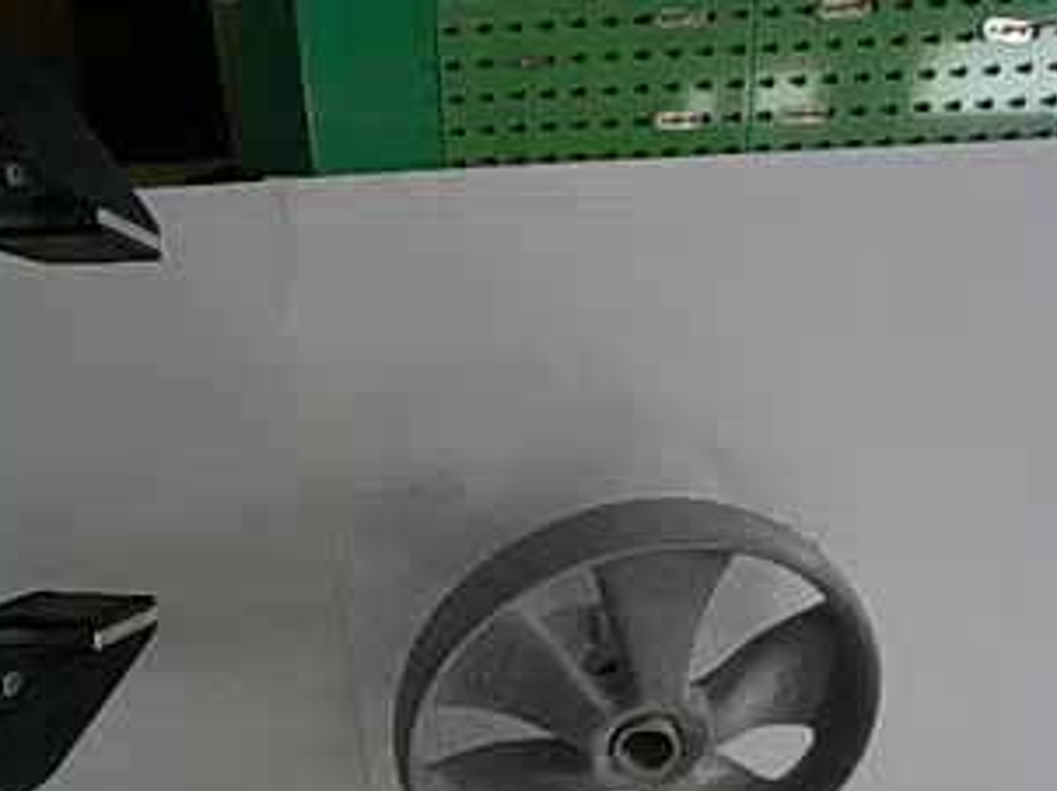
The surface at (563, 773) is 0.096 meters above the table.
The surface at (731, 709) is 0.091 meters above the table.
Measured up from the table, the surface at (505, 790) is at 0.097 meters.
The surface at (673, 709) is 0.115 meters above the table.
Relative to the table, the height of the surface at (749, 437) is 0.000 meters.
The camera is 0.440 meters above the table.
